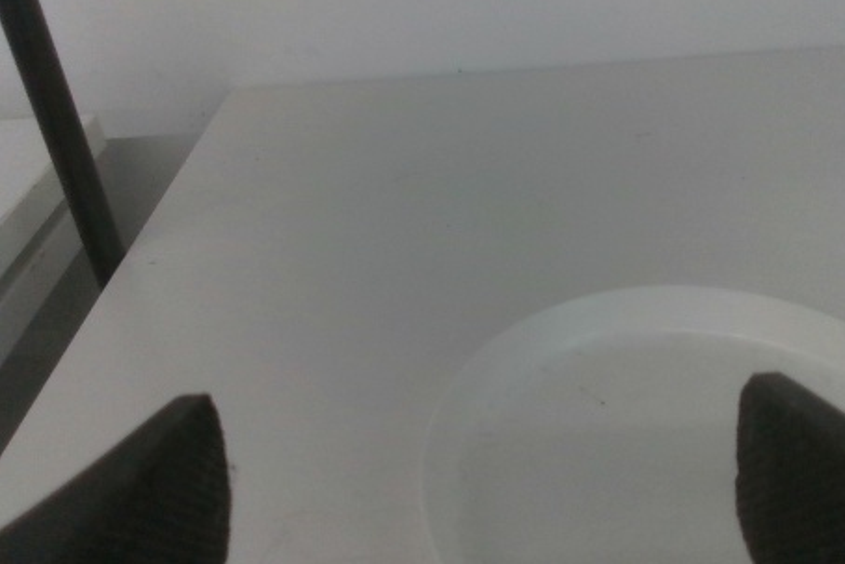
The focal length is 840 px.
how far from the dark rod are the gripper tips right now
1. 356 millimeters
2. 772 millimeters
Answer:
1
